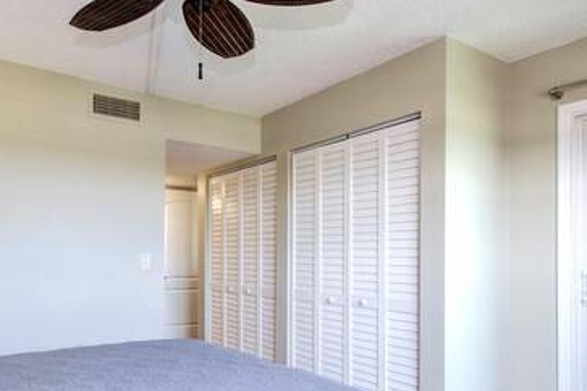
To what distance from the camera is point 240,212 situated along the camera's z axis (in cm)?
451

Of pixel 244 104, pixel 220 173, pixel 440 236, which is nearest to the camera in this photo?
pixel 440 236

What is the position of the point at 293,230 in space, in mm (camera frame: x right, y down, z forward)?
(-13, 299, 3837)

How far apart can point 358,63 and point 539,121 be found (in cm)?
118

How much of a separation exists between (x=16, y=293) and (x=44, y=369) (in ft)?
4.15

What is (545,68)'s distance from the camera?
3089 mm

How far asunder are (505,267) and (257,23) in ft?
7.06

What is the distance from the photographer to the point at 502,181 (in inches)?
124

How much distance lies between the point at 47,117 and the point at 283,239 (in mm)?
1998

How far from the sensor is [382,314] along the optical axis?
307 cm

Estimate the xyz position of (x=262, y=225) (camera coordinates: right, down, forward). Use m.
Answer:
(-0.29, 0.28, 4.19)

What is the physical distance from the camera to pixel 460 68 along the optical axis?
2924 mm

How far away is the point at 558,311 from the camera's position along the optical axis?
9.40 ft

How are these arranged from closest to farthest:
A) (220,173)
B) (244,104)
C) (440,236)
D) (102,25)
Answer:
(102,25), (440,236), (244,104), (220,173)

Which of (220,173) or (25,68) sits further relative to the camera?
(220,173)

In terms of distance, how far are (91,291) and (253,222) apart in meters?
1.69

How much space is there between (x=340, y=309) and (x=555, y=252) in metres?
1.39

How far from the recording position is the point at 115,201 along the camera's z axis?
325cm

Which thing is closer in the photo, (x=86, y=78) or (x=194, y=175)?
(x=86, y=78)

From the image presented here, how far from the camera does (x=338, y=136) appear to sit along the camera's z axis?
3.50 m

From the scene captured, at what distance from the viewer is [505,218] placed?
10.3 feet

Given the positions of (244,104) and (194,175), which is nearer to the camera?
(244,104)

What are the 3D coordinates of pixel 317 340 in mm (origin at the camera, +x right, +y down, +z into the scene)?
(178, 1124, 3513)
